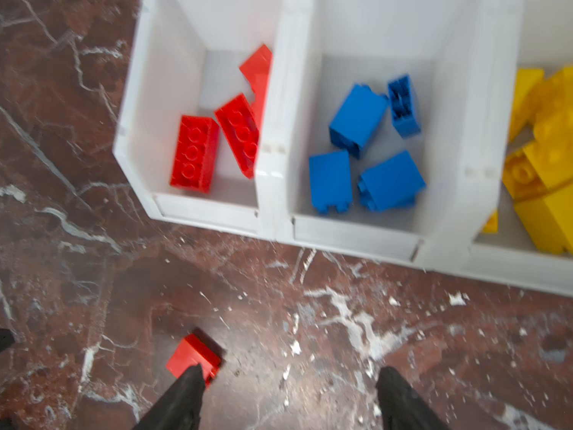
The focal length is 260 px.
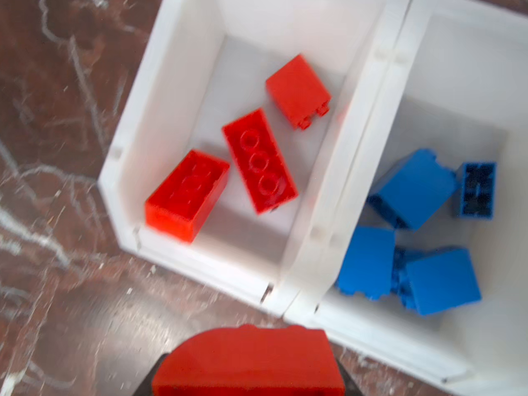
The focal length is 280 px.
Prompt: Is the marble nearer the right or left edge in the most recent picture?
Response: Left.

